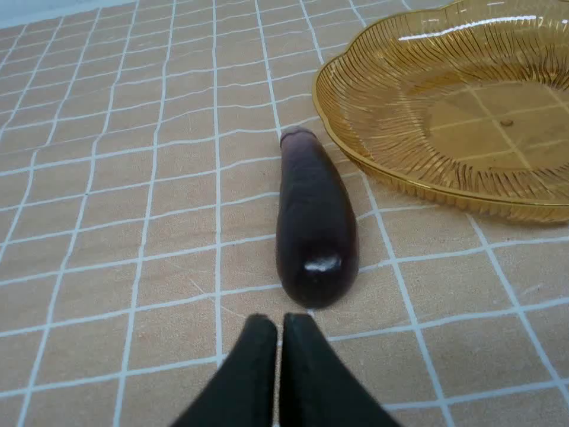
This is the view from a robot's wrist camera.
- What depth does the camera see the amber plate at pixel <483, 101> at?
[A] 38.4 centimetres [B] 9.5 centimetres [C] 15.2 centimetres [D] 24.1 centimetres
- A
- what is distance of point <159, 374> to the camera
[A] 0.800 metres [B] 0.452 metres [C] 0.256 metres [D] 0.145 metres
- C
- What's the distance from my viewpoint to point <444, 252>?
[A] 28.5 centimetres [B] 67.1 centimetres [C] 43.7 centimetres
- A
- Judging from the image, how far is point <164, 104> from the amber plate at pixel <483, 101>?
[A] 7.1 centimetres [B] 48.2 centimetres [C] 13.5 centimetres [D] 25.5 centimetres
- D
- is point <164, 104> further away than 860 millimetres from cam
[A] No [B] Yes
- A
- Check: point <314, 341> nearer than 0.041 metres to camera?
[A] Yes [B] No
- B
